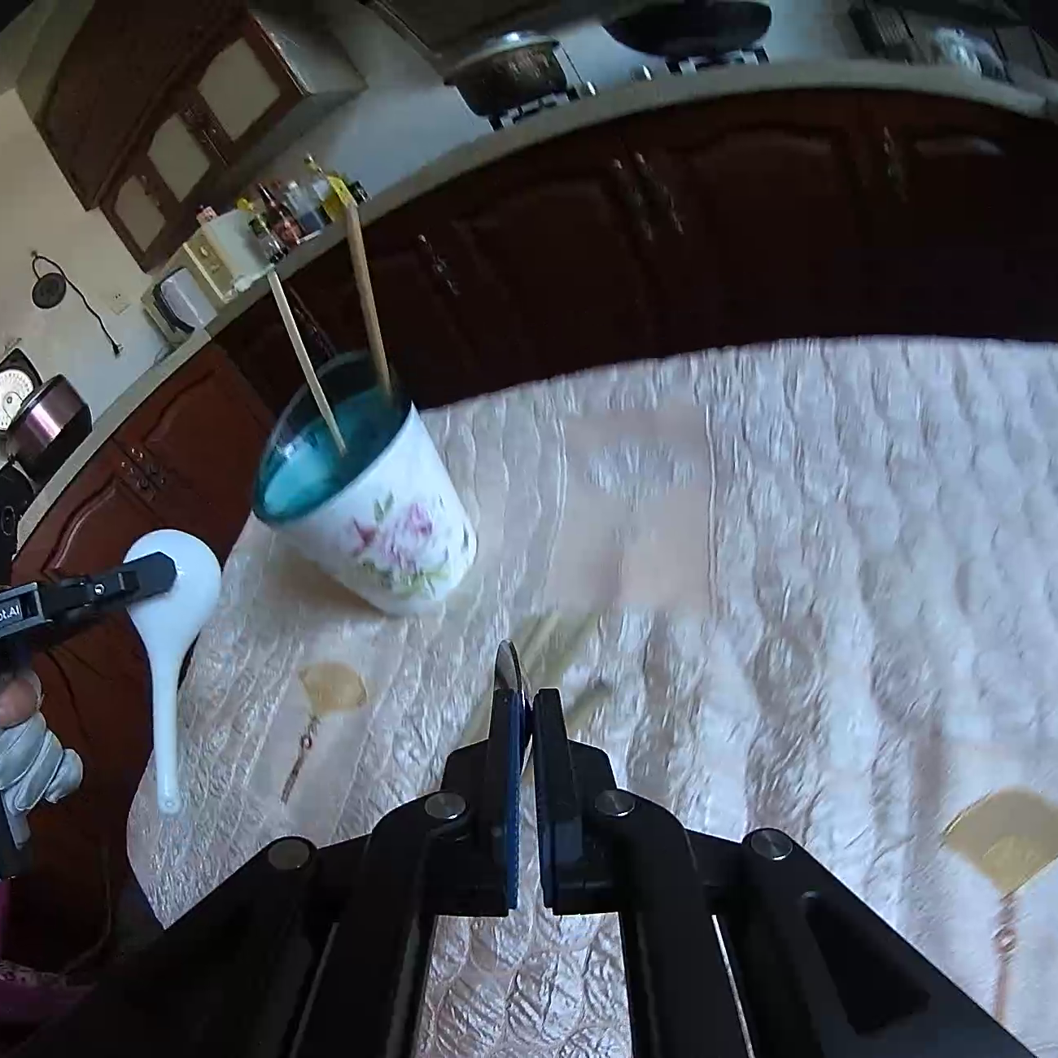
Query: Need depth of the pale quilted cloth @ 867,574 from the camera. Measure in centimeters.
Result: It's 20.1 cm away.
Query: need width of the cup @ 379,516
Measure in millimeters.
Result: 100 mm, roughly.
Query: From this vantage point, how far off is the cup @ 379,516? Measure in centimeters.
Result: 26.8 cm from the camera.
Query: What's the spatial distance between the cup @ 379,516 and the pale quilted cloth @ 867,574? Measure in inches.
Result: 10.1 in or so.
